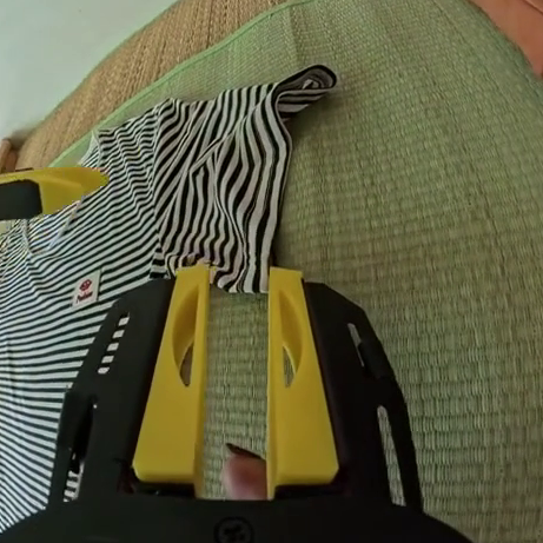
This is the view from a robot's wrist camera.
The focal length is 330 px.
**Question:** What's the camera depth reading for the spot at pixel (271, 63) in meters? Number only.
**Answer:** 0.307

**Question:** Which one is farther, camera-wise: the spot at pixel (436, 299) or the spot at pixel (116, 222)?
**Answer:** spot at pixel (116, 222)

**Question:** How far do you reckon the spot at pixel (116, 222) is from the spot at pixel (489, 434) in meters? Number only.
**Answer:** 0.401

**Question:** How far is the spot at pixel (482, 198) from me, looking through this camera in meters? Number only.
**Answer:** 0.174

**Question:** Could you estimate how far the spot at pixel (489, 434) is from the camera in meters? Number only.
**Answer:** 0.134

